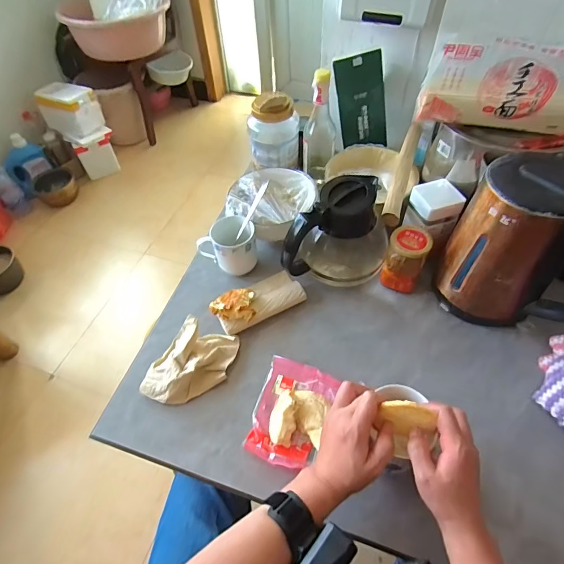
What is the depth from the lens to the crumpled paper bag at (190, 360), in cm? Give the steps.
Edge pixels: (197, 318), (155, 401)
Real size across the line of sight: about 14.5 cm
Size in the image = sqrt((197 - 155)^2 + (401 - 318)^2) = 93 px
Focal length: about 370 px
Distance from the camera = focal length * real size / size in the image = 370 * 14.5 / 93 = 57.7 cm
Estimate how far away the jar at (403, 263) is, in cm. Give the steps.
Edge pixels: (416, 227), (394, 291)
Real size across the line of sight: about 11.4 cm
Size in the image = sqrt((416 - 394)^2 + (291 - 227)^2) = 68 px
Distance from the camera = focal length * real size / size in the image = 370 * 11.4 / 68 = 62.0 cm
